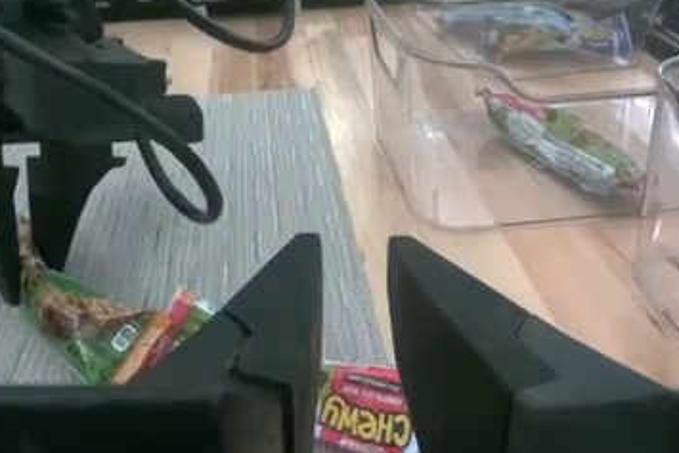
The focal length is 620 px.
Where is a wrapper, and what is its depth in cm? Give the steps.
Pixel: (547, 130)
Edge pixels: (545, 164), (574, 117)
Apparent span = sqrt((574 - 545)^2 + (164 - 117)^2) = 55 px
Real span: about 3.4 cm
Depth = focal length * real span / apparent span = 620 * 3.4 / 55 = 38.3 cm
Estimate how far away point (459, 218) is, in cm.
36.4
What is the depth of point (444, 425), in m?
0.077
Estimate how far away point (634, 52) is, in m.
0.556
